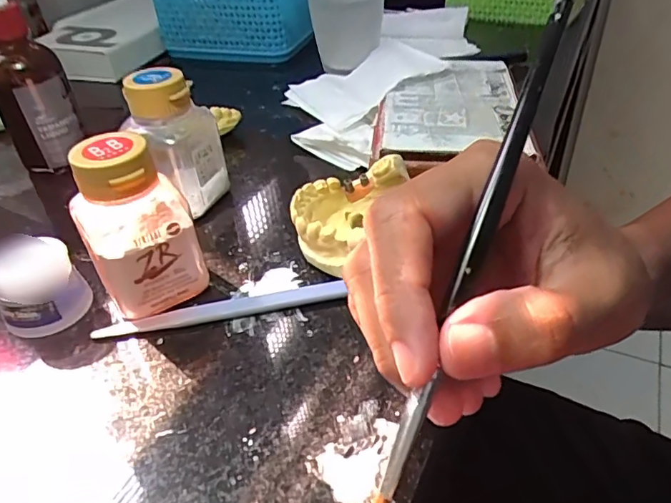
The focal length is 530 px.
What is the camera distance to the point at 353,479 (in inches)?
6.72

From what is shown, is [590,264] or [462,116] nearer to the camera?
[590,264]

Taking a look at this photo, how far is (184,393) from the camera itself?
0.202 m

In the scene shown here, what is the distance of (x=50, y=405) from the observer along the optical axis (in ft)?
0.658

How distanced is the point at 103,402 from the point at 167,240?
6.6cm

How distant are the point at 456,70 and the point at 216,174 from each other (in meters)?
0.196

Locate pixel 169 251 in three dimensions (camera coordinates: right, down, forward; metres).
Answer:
(-0.069, 0.000, 0.223)

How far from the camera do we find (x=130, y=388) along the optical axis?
205 mm

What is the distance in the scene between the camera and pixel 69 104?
329 millimetres

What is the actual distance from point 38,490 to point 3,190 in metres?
0.332

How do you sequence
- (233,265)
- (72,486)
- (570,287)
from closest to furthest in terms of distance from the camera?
(570,287), (72,486), (233,265)

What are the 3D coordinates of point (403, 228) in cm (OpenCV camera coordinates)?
(1.8, -0.6, 13.7)

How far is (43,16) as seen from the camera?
1.862 ft

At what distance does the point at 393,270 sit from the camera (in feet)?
0.444

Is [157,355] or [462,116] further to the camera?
[462,116]

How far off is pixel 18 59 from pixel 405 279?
11.34 inches

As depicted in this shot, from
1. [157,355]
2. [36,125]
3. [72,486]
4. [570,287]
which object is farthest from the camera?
[36,125]

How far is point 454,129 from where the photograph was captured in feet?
1.035

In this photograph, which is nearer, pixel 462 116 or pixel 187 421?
pixel 187 421

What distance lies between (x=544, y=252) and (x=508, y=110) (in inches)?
7.75

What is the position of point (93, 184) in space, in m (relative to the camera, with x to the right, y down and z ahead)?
(-0.090, -0.025, 0.201)

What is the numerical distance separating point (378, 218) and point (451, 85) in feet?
0.846

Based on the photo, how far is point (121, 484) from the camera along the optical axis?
0.576ft
